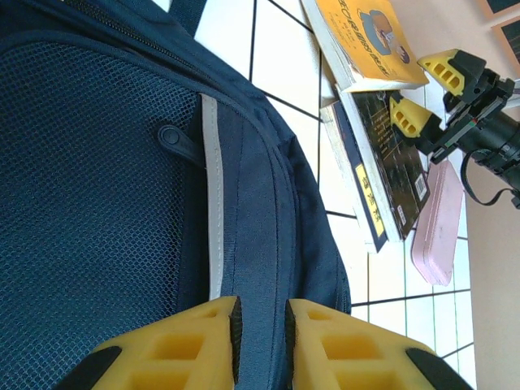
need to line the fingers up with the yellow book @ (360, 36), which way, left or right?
right
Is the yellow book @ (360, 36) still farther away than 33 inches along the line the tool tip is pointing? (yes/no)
no
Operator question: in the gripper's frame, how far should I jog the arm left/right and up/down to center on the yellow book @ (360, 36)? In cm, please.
11.5 centimetres to the right / 7.5 centimetres up
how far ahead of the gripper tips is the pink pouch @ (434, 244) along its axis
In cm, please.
31.7 centimetres
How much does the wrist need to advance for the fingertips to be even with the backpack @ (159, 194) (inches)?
2.8 inches
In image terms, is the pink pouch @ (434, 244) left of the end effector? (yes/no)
no
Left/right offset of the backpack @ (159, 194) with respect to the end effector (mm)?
50 millimetres to the left
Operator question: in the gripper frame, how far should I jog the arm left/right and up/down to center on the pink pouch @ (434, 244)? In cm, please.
25.2 centimetres to the right / 19.5 centimetres down
